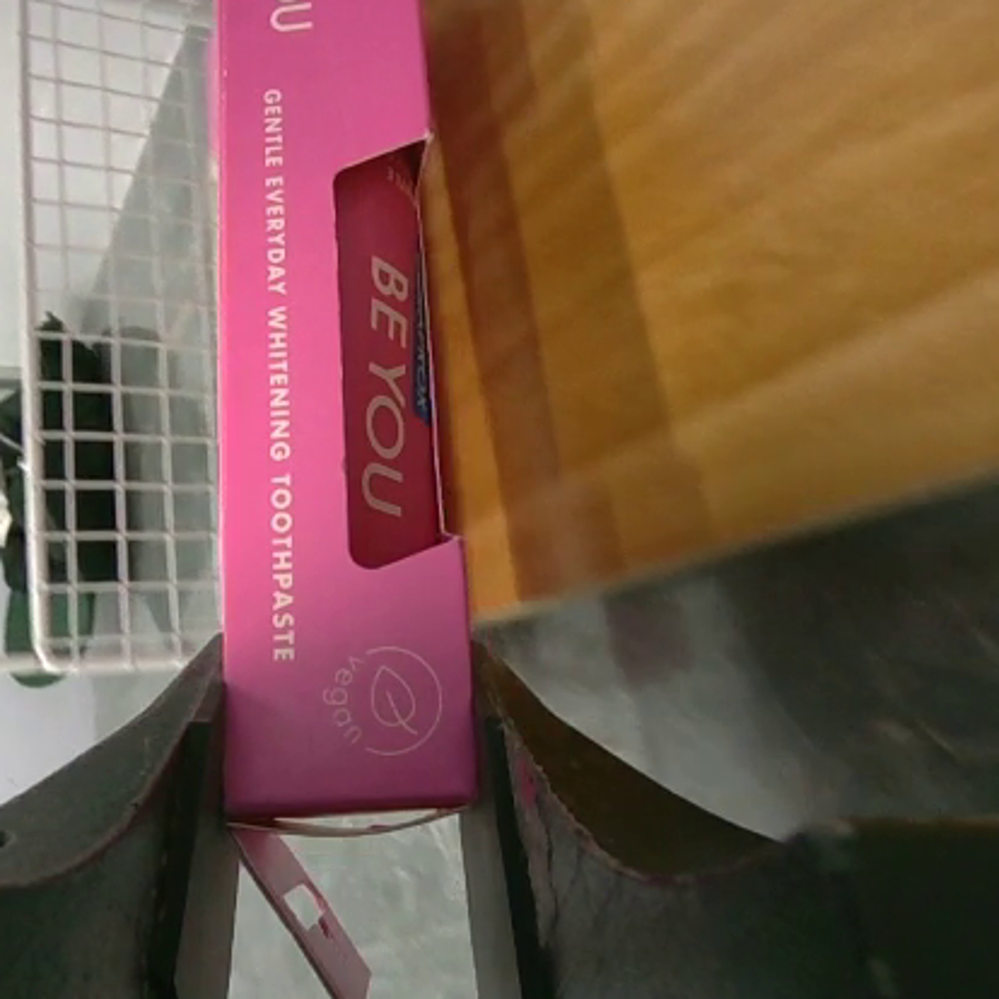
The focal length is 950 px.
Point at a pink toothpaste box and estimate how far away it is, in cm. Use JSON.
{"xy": [341, 570], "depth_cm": 12.1}
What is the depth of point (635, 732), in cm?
16.1
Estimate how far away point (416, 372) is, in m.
0.14
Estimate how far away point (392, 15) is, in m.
0.14
